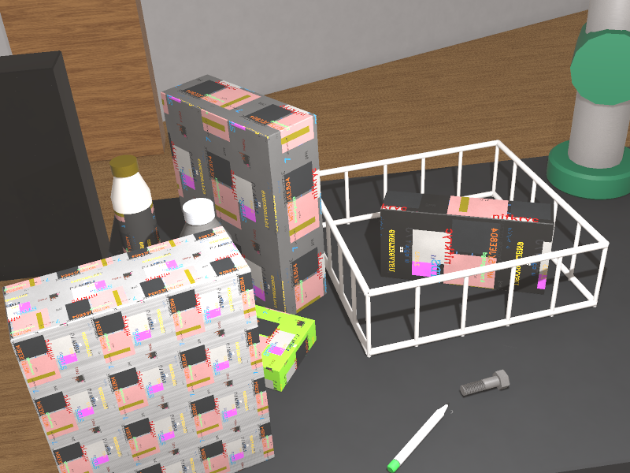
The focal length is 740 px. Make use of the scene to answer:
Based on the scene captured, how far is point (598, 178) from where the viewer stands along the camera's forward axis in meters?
0.943

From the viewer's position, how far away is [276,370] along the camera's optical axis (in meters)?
0.695

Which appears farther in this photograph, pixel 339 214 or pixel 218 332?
pixel 339 214

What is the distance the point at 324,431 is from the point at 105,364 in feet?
0.749

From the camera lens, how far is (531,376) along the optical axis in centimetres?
70.8

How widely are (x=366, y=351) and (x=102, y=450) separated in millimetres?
282

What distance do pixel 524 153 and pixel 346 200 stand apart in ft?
6.899

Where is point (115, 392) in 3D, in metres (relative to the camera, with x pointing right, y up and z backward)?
(-0.144, -0.113, -0.538)

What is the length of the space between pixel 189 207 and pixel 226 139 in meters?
0.076

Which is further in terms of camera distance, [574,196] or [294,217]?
[574,196]

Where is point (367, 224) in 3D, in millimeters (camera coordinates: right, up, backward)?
(66, 15, -945)

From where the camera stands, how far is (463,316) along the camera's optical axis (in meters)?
0.746

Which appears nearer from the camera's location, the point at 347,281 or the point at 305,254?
the point at 305,254

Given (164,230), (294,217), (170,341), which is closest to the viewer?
(170,341)

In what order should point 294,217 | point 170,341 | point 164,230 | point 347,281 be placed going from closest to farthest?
point 170,341 → point 294,217 → point 347,281 → point 164,230

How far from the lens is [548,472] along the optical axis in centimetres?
61.8

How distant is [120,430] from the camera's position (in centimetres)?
55.7

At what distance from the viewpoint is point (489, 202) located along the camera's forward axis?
799 millimetres

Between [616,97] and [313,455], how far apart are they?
22.12 inches

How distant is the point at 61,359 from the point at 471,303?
1.488 feet

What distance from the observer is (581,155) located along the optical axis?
96.3 cm

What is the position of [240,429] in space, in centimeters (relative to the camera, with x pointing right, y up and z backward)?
(-6.1, -15.8, -61.0)

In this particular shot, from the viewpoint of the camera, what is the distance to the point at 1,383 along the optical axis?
6.453 ft
